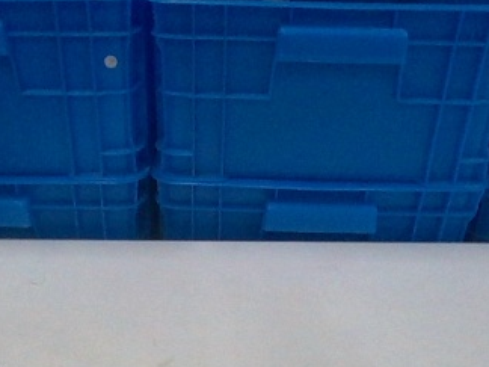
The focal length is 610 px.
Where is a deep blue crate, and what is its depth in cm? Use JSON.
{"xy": [196, 209], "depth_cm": 58.0}
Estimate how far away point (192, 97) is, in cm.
52.5
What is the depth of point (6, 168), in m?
0.551
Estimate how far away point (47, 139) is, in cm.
53.8
